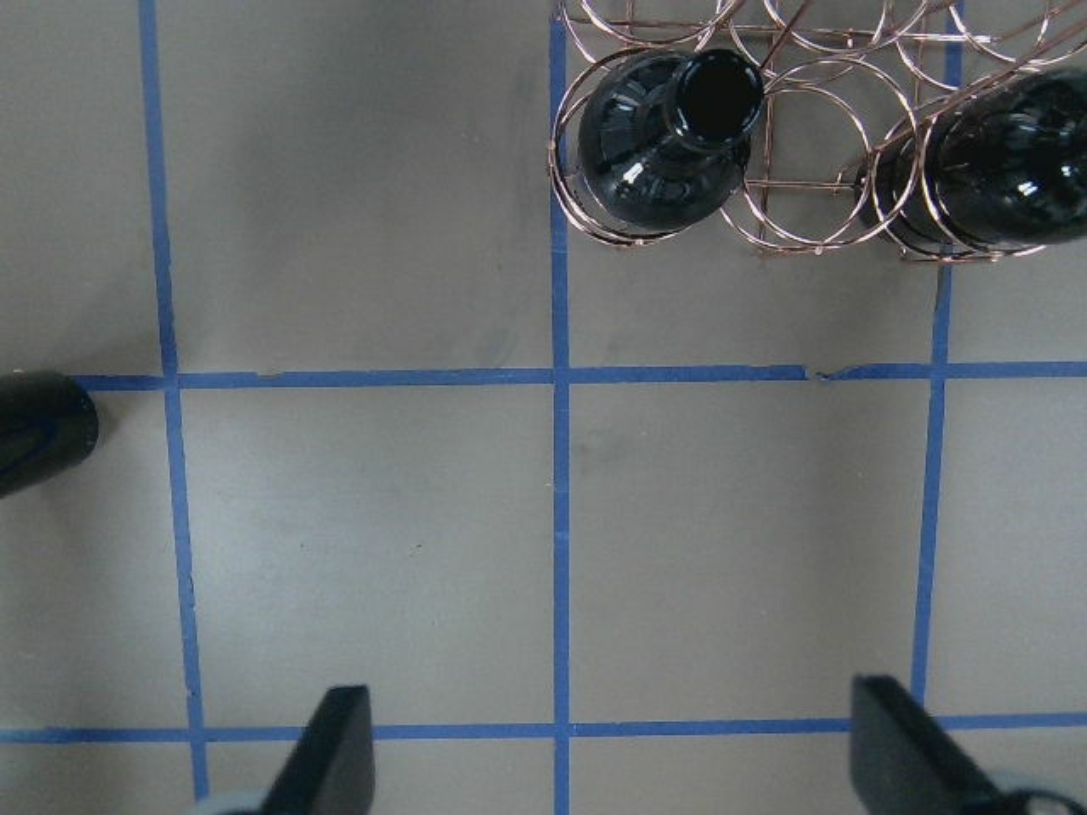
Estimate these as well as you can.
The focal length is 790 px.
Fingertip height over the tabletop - 34.0 cm.
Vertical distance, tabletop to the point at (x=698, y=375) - 0.0 cm.
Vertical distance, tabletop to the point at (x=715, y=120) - 25.2 cm.
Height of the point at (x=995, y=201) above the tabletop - 15.2 cm.
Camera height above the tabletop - 49.0 cm.
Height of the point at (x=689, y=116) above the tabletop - 25.2 cm.
